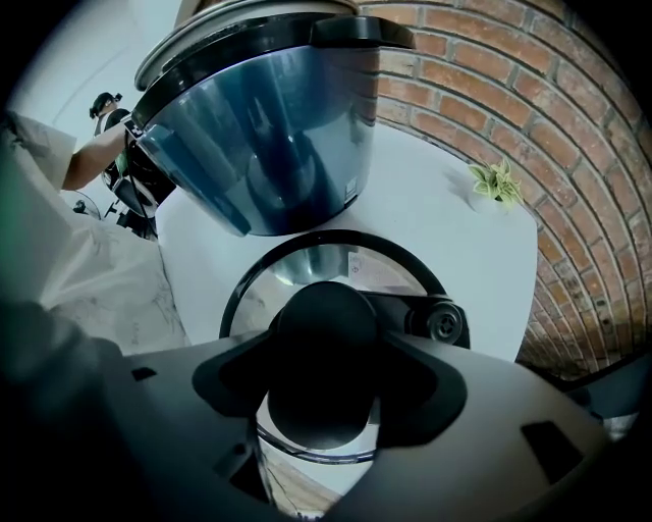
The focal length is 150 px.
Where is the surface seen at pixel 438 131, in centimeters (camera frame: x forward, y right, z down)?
(23.9, 24.9, -27.8)

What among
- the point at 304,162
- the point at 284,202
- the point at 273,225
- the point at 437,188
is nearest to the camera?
the point at 304,162

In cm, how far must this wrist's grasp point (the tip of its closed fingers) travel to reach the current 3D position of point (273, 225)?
11.2

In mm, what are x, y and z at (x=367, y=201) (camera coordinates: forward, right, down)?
(208, 58, -78)

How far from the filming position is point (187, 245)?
0.221m

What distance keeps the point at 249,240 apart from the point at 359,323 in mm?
183

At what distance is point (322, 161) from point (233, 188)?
7.5 centimetres

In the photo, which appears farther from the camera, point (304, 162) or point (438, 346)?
point (304, 162)

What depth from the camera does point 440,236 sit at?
175 millimetres

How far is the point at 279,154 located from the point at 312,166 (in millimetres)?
30

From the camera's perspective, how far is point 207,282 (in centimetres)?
18.5

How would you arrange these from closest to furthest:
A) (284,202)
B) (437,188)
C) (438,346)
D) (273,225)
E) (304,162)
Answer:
(438,346) → (304,162) → (284,202) → (273,225) → (437,188)

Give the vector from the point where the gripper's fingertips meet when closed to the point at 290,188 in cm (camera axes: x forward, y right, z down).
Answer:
(1.8, -2.3, -11.1)

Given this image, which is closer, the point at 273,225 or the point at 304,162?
the point at 304,162

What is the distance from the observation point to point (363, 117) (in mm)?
109

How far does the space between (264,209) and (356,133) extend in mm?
110

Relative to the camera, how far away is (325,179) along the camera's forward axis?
0.134m

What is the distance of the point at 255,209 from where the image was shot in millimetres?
132

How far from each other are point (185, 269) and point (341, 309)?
26.2cm

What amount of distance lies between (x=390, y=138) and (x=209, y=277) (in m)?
0.440

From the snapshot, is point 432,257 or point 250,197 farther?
point 432,257

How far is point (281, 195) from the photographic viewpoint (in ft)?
0.418

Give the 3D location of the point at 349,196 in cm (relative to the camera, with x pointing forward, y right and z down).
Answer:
(17.5, 2.8, -7.1)

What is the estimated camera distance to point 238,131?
0.070 metres

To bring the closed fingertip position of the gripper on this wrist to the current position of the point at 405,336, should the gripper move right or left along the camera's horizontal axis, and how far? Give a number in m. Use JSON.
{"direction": "right", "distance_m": 0.055}

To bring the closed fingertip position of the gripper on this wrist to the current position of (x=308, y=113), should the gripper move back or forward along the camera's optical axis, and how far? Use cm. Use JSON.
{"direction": "back", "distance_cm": 2.8}

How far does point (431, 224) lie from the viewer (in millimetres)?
183
